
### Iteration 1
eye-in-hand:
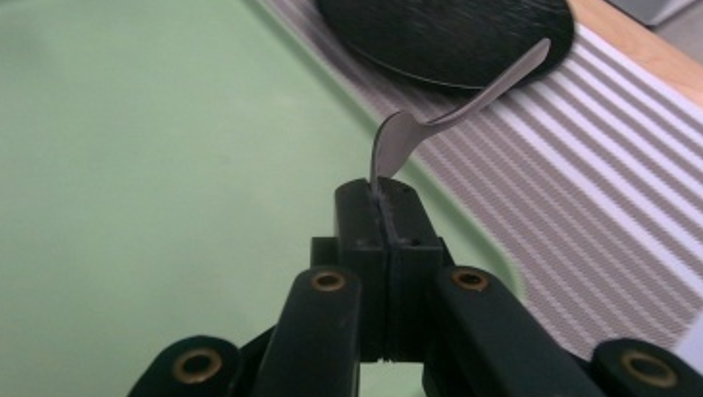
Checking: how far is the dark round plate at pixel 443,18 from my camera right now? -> about 333 mm
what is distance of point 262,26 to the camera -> about 307 mm

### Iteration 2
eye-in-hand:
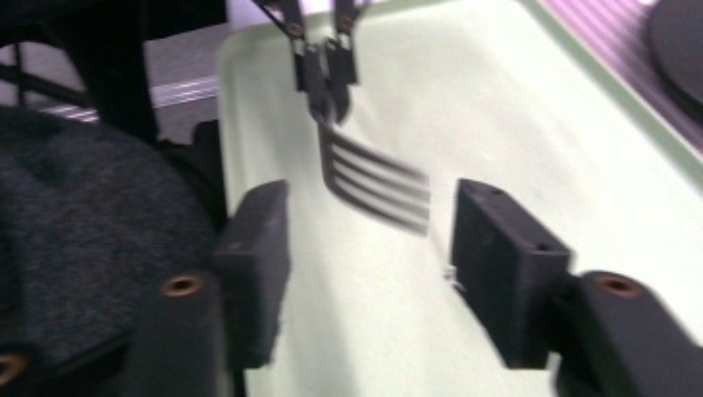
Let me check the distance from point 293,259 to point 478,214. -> about 158 mm
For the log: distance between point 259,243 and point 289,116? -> about 232 mm
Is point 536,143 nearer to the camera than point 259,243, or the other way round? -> point 259,243
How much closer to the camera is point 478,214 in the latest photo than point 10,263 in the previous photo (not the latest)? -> 106 mm

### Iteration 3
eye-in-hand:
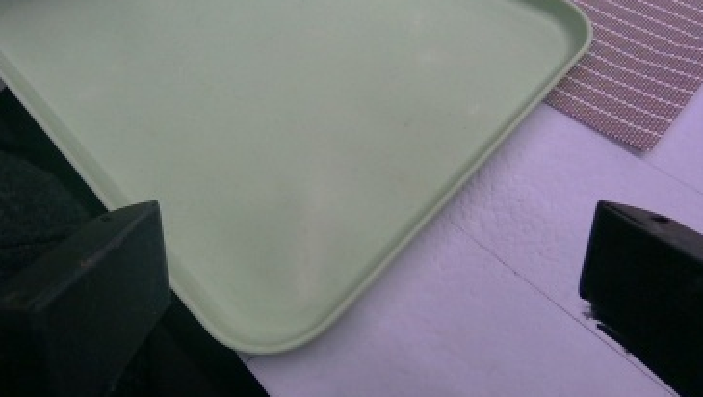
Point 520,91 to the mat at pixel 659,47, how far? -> about 93 mm
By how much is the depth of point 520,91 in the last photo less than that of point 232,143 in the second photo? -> 44 mm
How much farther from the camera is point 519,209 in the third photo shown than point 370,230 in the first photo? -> 111 mm

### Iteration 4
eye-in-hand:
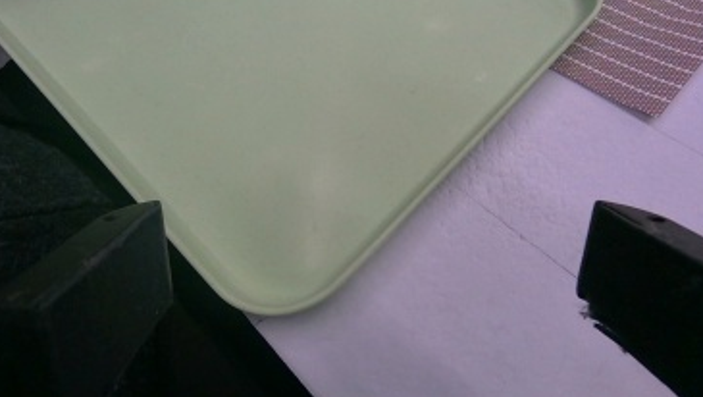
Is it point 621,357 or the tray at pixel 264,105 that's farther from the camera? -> the tray at pixel 264,105
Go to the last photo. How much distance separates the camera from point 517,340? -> about 169 mm
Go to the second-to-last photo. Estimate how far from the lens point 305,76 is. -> about 246 mm
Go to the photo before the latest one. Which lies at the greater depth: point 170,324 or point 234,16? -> point 234,16
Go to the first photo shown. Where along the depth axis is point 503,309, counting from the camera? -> about 67 mm
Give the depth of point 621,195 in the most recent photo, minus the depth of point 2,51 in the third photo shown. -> -71 mm
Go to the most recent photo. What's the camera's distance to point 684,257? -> about 72 mm
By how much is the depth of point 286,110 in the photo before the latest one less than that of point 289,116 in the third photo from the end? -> 62 mm
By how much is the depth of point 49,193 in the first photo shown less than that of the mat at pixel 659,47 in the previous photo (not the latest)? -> 33 mm
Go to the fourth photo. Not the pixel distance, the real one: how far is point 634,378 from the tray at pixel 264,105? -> about 204 mm
